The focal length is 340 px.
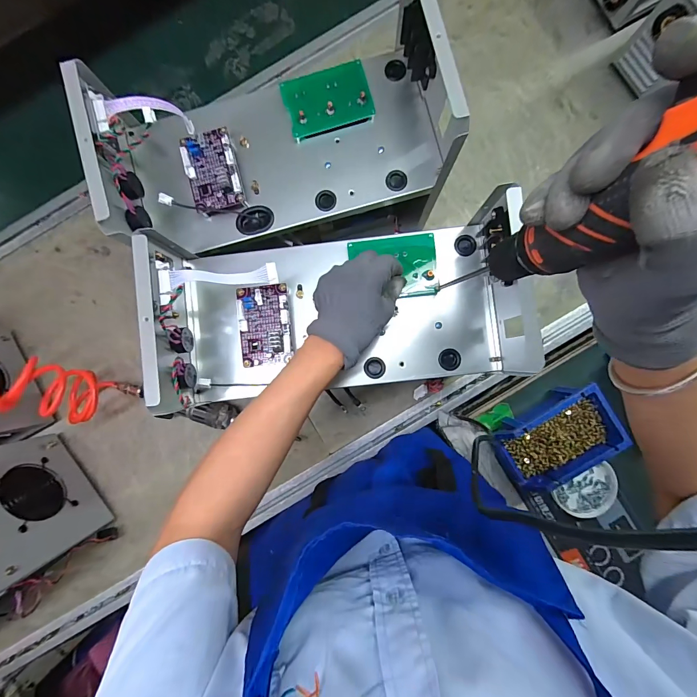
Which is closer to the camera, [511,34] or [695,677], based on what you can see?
[695,677]

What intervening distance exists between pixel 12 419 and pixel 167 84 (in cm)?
62.7

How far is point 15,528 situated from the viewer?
1.452ft

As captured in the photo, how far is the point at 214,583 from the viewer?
254mm

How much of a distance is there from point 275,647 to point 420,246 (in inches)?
15.10

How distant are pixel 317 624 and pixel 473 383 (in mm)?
455

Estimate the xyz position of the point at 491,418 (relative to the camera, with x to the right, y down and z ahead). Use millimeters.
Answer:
(233, 114, 558)

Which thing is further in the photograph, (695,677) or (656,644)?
(656,644)

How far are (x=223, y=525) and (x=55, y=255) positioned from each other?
0.621m

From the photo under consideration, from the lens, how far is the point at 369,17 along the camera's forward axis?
605 mm

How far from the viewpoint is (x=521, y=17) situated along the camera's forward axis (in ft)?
1.981

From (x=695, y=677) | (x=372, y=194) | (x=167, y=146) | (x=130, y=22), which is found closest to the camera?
(x=695, y=677)

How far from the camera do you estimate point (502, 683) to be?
173 millimetres

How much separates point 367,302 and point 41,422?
2.041ft

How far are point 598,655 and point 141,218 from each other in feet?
1.704

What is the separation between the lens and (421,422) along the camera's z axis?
57.9 cm

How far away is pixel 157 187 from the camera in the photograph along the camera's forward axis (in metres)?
0.439

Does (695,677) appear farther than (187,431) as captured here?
No

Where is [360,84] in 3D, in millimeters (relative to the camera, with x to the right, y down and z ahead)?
(15, -323, 421)

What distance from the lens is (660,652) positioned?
19.8 cm

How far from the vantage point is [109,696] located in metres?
0.196

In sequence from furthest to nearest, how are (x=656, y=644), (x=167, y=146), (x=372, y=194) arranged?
(x=167, y=146) > (x=372, y=194) > (x=656, y=644)

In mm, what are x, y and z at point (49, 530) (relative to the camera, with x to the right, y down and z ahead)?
(-415, 253, 477)
